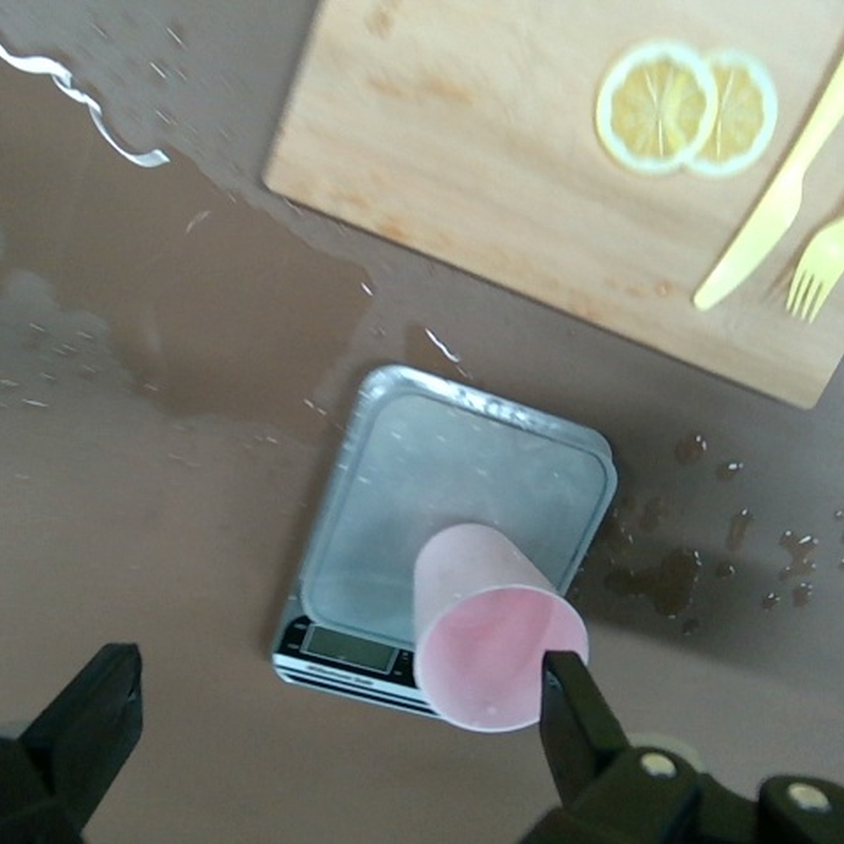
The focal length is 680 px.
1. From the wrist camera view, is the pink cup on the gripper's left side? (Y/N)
N
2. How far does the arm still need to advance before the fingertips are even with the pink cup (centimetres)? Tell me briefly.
About 12.8 centimeters.
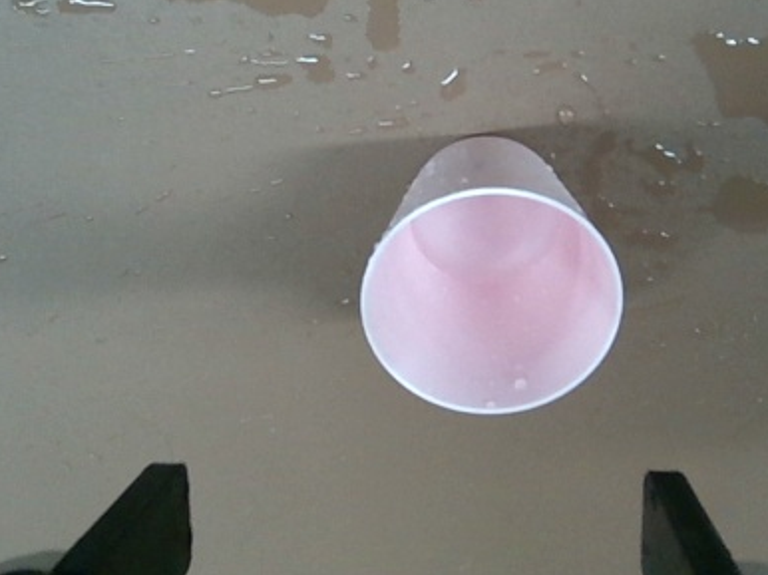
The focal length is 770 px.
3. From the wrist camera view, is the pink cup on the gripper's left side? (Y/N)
N
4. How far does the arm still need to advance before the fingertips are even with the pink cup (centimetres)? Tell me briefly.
About 14.6 centimeters.
